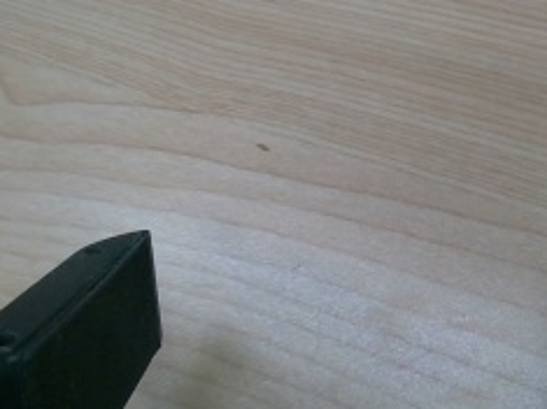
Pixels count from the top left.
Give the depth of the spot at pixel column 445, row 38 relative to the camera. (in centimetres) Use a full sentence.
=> From the lens, the spot at pixel column 445, row 38 is about 13.5 centimetres away.
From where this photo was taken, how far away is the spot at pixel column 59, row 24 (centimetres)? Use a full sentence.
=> In this image, the depth of the spot at pixel column 59, row 24 is roughly 17.4 centimetres.
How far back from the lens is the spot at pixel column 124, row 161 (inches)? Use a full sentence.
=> The z-distance from the camera to the spot at pixel column 124, row 161 is 5.5 inches.
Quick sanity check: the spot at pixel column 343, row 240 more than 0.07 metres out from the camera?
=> Yes.
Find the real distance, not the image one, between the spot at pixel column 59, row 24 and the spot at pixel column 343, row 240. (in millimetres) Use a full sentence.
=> distance from the spot at pixel column 59, row 24 to the spot at pixel column 343, row 240 is roughly 123 millimetres
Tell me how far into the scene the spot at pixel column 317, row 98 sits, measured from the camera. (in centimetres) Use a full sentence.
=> The estimated depth of the spot at pixel column 317, row 98 from the camera is 13.5 centimetres.
